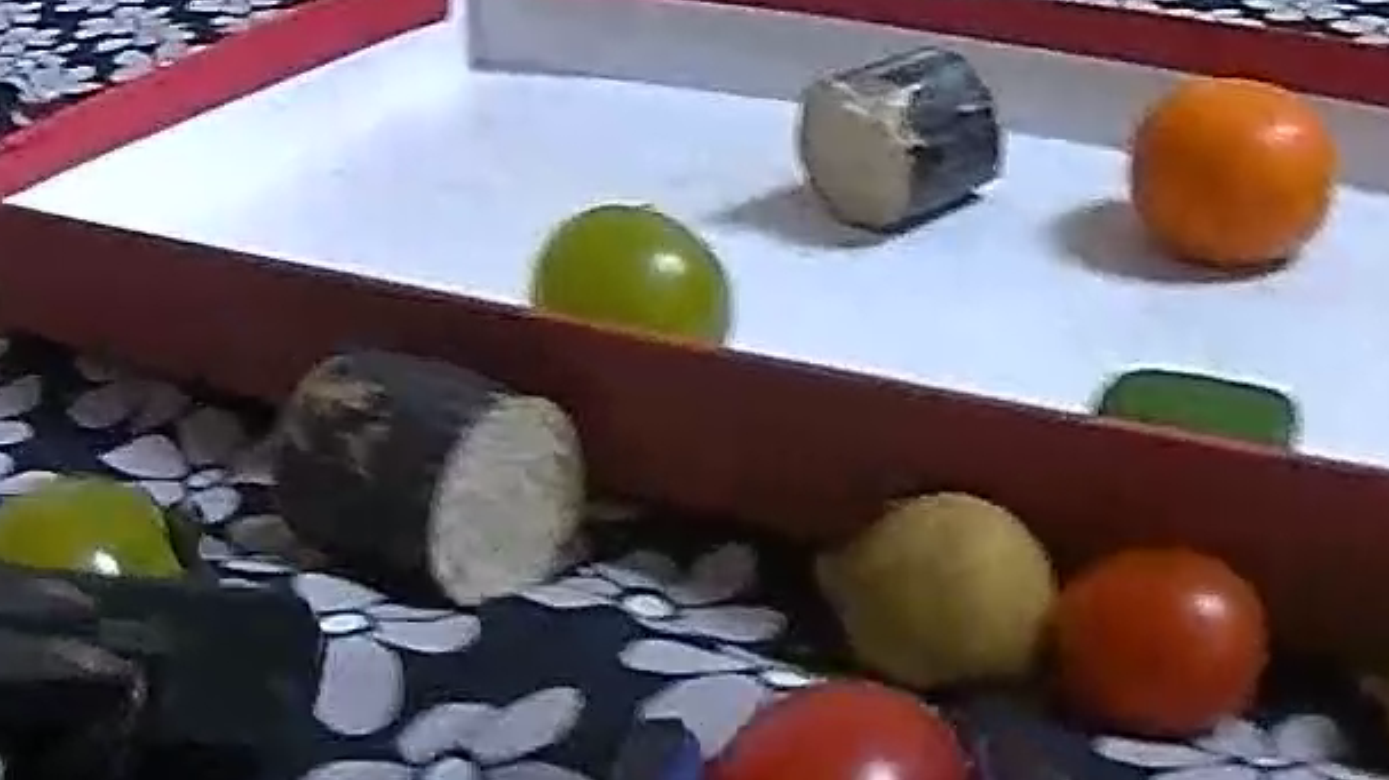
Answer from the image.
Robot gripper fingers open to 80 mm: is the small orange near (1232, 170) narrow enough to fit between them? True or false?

True

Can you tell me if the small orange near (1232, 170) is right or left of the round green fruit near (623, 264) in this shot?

Right

